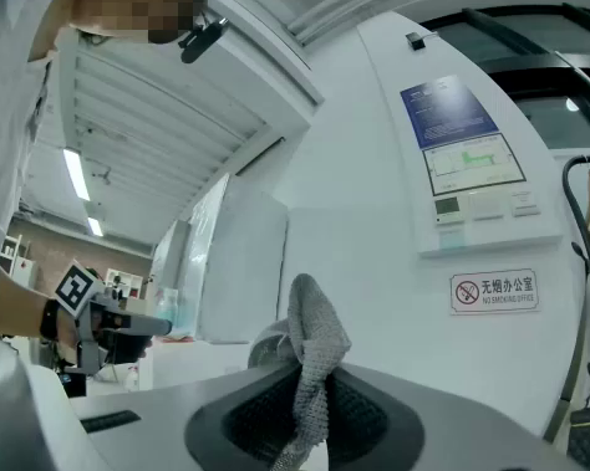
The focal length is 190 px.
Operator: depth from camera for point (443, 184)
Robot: 0.489 m.
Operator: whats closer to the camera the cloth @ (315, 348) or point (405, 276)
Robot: The cloth @ (315, 348).
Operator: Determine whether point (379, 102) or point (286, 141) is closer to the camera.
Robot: Point (379, 102).
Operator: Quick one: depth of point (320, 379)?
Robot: 0.079 m.
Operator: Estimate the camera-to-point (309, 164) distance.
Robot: 1.105 m.
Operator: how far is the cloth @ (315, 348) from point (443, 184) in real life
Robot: 0.650 m.
